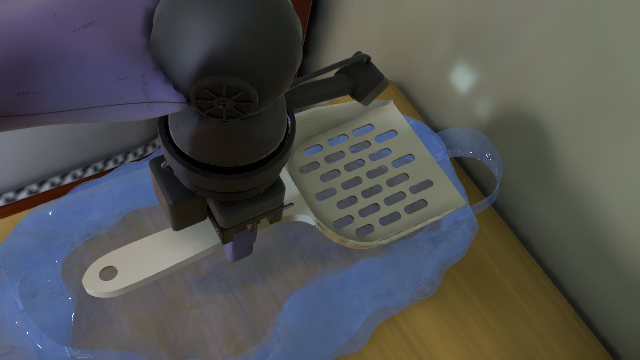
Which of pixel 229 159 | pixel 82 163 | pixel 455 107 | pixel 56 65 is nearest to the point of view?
pixel 56 65

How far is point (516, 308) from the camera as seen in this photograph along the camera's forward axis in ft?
1.646

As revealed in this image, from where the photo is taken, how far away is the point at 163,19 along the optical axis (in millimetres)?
236

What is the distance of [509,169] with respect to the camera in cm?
52.8

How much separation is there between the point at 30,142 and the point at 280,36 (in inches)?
18.01

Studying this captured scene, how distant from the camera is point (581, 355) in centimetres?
49.1

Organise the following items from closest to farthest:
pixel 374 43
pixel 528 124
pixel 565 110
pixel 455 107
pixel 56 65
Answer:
pixel 56 65 < pixel 565 110 < pixel 528 124 < pixel 455 107 < pixel 374 43

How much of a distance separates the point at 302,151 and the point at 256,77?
23.6 cm

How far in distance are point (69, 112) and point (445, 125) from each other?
0.400 m

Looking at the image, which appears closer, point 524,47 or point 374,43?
point 524,47

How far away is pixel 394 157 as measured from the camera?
0.480 meters

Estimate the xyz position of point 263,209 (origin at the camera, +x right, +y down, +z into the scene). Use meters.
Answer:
(-0.031, 0.016, 0.330)

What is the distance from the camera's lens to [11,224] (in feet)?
1.476

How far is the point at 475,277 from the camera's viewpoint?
1.671ft

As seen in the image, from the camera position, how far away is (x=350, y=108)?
48.6 cm

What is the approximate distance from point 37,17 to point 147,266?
0.624 ft

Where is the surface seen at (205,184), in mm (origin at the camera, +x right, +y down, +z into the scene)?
(-56, 2, 295)

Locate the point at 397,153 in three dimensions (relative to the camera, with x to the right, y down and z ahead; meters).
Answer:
(0.062, -0.021, 0.482)

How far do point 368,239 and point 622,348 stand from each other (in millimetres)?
238

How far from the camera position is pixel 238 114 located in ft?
0.824

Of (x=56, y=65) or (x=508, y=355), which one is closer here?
(x=56, y=65)

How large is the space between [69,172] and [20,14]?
0.465m
